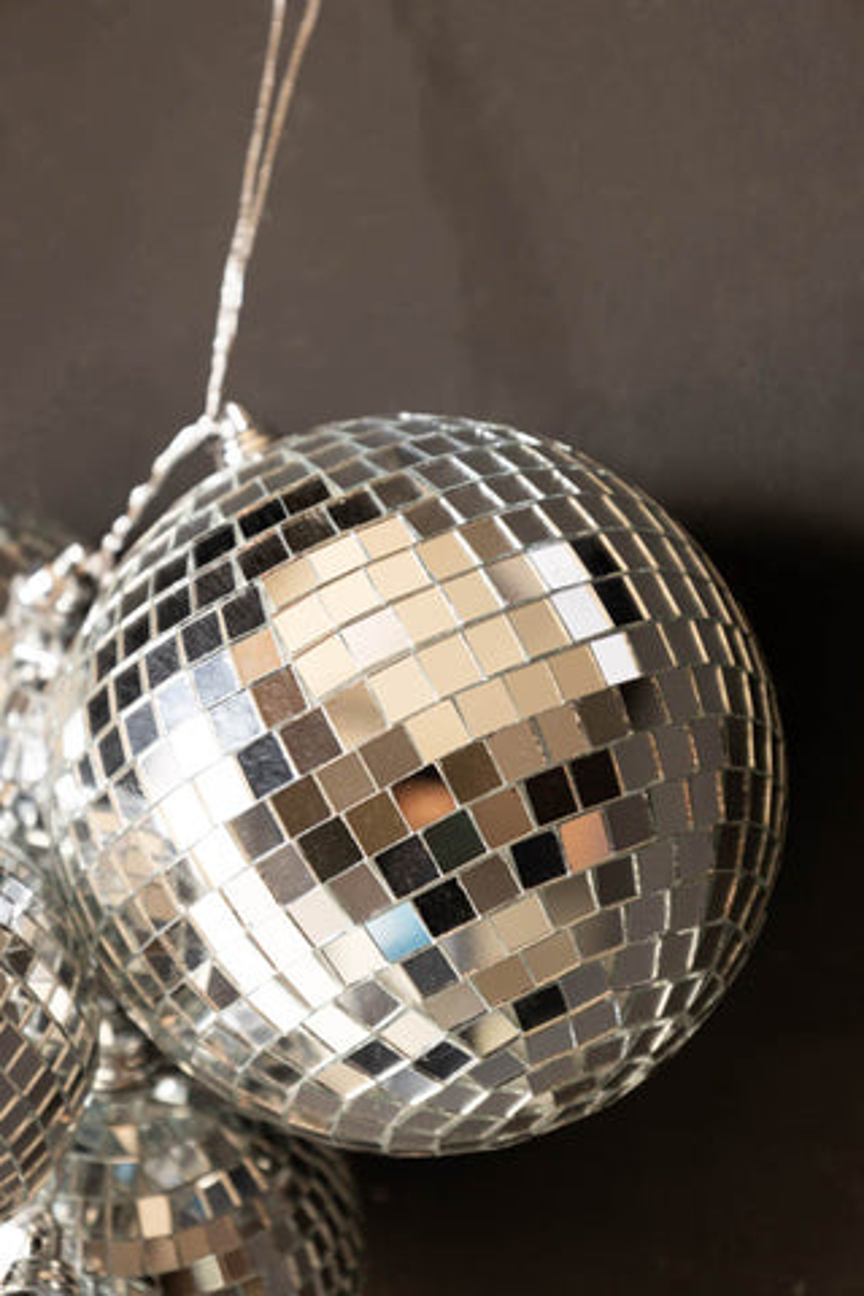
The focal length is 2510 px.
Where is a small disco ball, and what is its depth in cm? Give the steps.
Location: (419, 784)
Edges: (268, 454), (571, 1119)
Apparent span = sqrt((571 - 268)**2 + (1119 - 454)**2) = 731 px
Physical span ~ 8.2 cm
Depth = focal length * physical span / apparent span = 2510 * 8.2 / 731 = 28.2 cm
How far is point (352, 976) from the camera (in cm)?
27.7
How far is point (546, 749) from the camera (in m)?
0.276
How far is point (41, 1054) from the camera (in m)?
0.293
